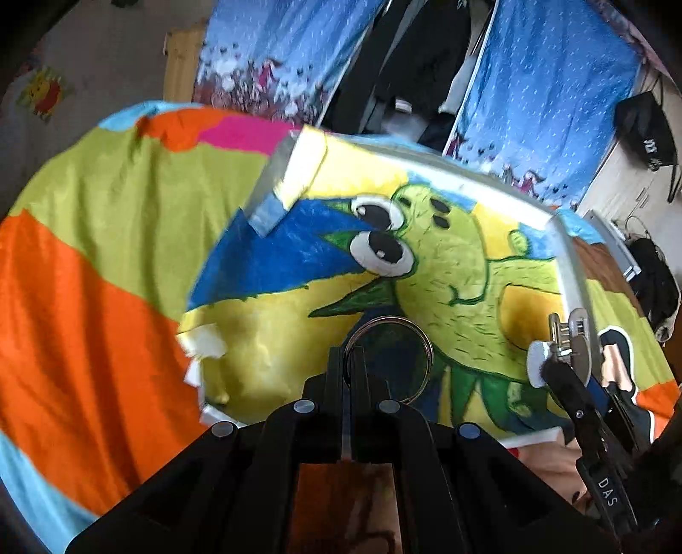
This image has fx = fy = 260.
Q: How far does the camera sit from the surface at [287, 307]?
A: Roughly 0.18 meters
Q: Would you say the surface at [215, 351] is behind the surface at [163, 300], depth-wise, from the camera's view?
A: No
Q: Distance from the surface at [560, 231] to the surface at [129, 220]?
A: Roughly 0.49 meters
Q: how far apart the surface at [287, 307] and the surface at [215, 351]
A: Roughly 0.06 meters
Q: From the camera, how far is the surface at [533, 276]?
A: Roughly 0.23 meters
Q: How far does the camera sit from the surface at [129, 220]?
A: Roughly 0.18 meters
